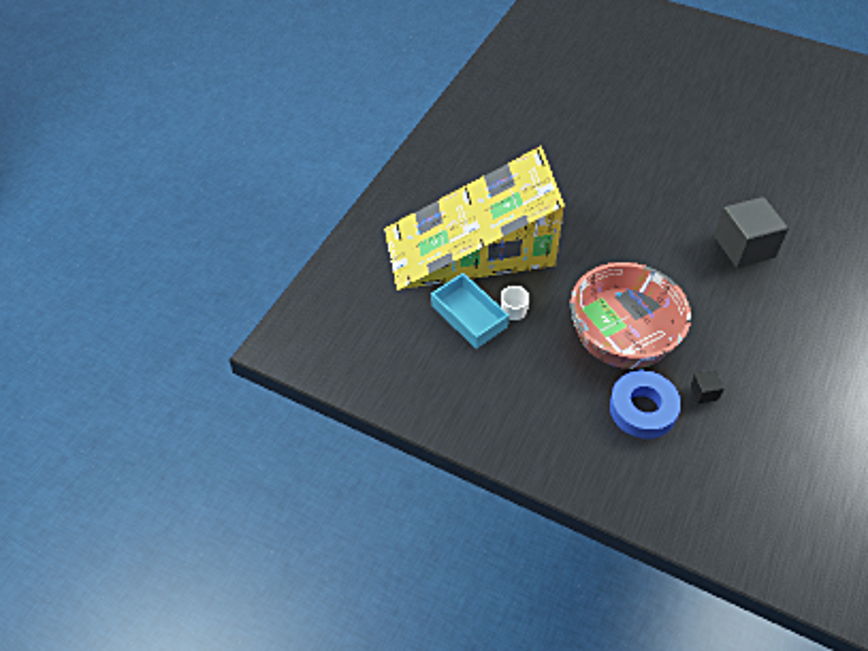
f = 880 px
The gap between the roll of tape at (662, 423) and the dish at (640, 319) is 1 cm.
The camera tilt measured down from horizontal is 54°.
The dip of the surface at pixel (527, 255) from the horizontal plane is 90°.
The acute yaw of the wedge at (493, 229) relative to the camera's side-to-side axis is 11°.
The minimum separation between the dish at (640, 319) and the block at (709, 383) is 3 cm.
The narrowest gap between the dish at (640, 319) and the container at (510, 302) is 5 cm.
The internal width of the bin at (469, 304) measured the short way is 4 cm.
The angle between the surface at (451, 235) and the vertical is 62°.
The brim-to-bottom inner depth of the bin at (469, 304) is 2 cm.
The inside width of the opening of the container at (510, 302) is 3 cm.
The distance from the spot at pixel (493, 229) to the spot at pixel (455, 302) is 9 cm.
